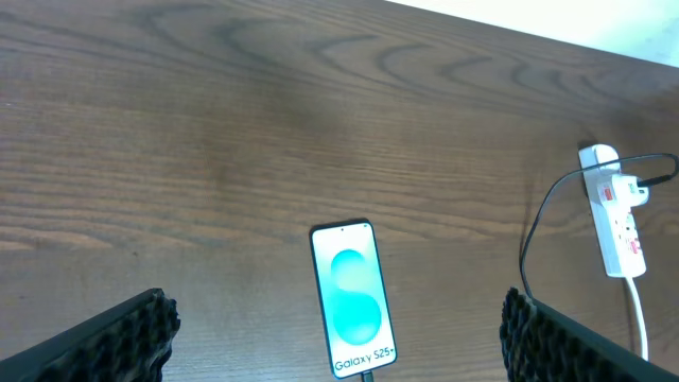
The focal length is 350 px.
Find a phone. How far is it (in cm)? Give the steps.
Position in the image: (354, 307)
Edge pixels: (321, 303), (385, 292)
Apparent size = sqrt((385 - 321)^2 + (303 - 292)^2) = 65 px
Real size: about 7.5 cm
Depth = focal length * real size / apparent size = 350 * 7.5 / 65 = 40.4 cm
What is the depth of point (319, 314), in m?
0.368
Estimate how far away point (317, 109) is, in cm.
42.5
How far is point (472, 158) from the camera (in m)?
0.487
